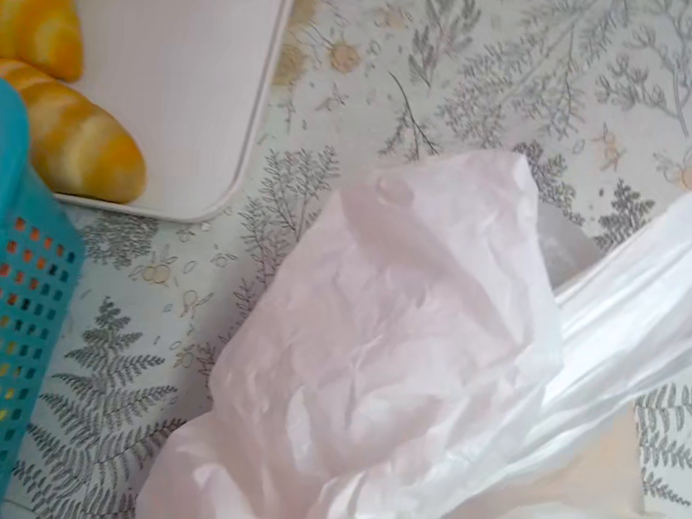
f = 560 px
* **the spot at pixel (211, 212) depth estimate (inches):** 12.9
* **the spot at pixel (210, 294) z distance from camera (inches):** 12.9
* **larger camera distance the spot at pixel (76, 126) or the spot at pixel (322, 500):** spot at pixel (76, 126)
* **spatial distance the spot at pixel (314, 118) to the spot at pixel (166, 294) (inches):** 5.2
